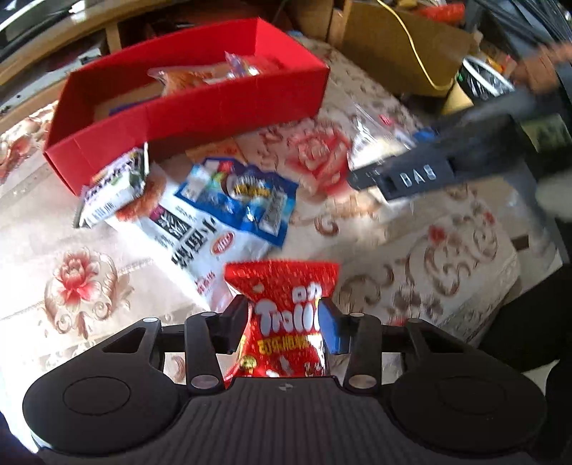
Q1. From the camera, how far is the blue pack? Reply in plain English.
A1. 206 millimetres, roughly.

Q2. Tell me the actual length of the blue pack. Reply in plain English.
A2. around 90 millimetres

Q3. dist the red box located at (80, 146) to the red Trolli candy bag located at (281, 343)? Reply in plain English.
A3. 221 millimetres

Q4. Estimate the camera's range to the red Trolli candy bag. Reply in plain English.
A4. I'd estimate 132 millimetres.

